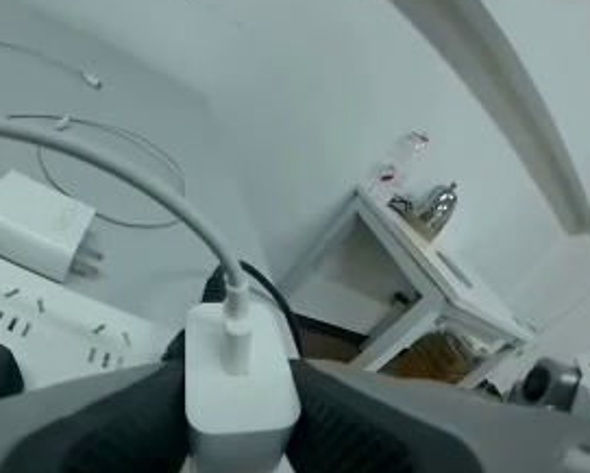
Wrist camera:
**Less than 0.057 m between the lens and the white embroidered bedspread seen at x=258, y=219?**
I can't answer that: there isn't a white embroidered bedspread in the photo.

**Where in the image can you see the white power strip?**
x=9, y=297

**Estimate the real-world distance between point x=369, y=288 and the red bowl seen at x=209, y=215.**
I can't see the red bowl here.

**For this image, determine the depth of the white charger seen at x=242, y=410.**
Seen from the camera, the white charger seen at x=242, y=410 lies at a depth of 0.090 m.

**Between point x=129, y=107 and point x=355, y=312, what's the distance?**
As the crow flies, point x=129, y=107 to point x=355, y=312 is 1.540 m.

